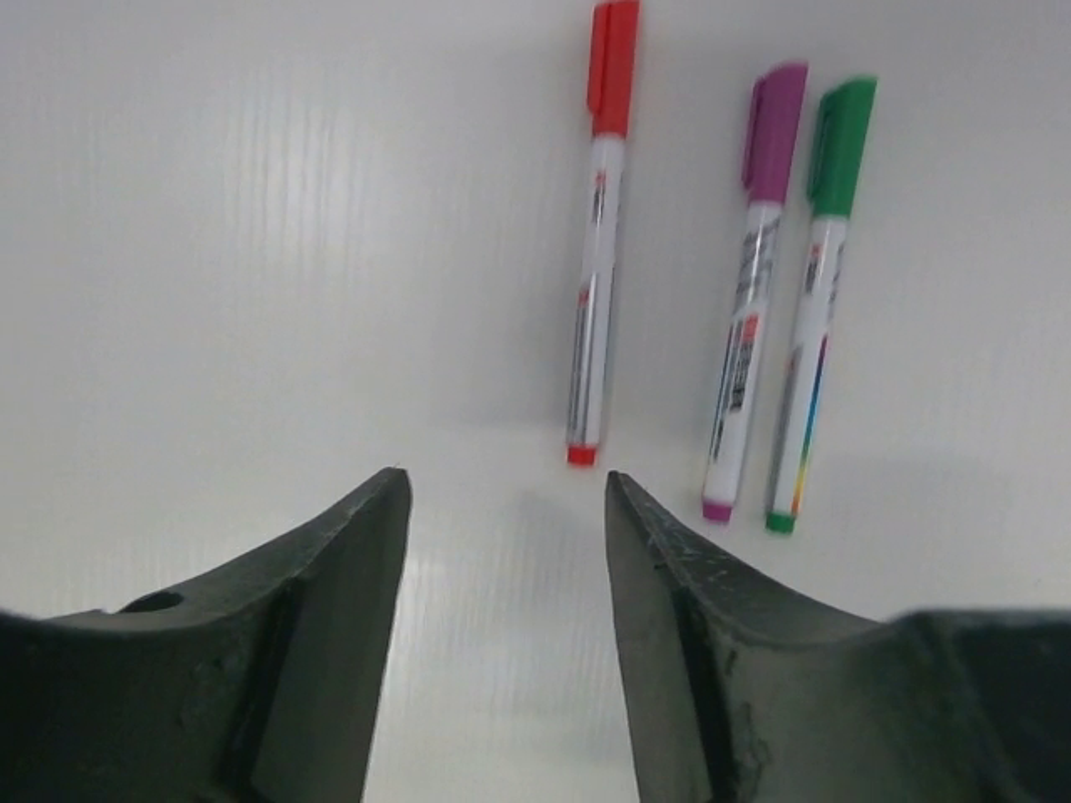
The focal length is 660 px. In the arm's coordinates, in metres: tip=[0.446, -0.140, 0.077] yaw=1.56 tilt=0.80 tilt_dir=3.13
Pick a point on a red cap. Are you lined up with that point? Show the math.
Red cap: at (614, 25)
Going straight down, the gripper lands at: (540, 449)
Gap right in the picture: about 0.022 m
Gap up in the picture: about 0.128 m
Picture right, in the arm's axes = (cos(yaw), sin(yaw)) = (cos(1.56), sin(1.56)) = (0.011, 1.000)
Picture up, in the arm's axes = (-sin(yaw), cos(yaw)) = (-1.000, 0.011)
Move = gap right * picture right + gap up * picture up = 0.022 * (0.011, 1.000) + 0.128 * (-1.000, 0.011) = (-0.128, 0.023) m
New position = tip + move = (0.446, -0.140) + (-0.128, 0.023) = (0.318, -0.117) m
Length of the move = sqrt((-0.128)^2 + 0.023^2) = 0.130 m
Lined up (within 0.02 m)? 0.130 >= 0.02, so no
